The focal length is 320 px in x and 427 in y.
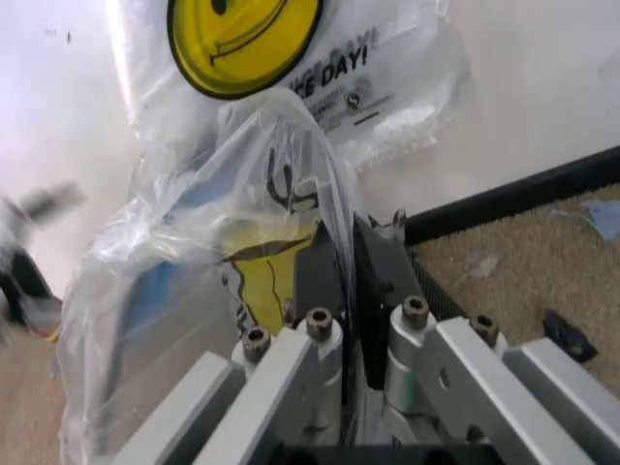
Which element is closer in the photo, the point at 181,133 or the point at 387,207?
the point at 181,133

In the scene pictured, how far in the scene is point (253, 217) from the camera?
16.2 centimetres

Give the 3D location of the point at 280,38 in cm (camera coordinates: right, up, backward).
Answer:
(-2.6, 15.3, -32.1)

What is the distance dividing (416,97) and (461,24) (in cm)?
6.9

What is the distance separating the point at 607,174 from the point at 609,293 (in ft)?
0.421

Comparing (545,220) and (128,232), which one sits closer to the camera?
(128,232)

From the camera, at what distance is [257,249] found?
0.169m

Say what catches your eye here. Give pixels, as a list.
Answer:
- garbage bag (194, 291)

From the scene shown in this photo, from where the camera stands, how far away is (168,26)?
0.300m

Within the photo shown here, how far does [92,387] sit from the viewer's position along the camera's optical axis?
210 mm

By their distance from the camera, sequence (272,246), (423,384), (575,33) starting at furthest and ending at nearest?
(575,33), (272,246), (423,384)

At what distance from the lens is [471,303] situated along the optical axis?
46.3cm

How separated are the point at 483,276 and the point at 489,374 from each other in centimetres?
46.7

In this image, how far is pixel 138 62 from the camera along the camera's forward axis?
1.039 feet

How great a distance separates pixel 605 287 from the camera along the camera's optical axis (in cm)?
39.6

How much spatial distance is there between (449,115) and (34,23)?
49.2 centimetres

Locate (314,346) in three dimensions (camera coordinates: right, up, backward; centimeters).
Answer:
(0.2, -2.1, -7.9)

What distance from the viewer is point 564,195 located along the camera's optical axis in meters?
0.456
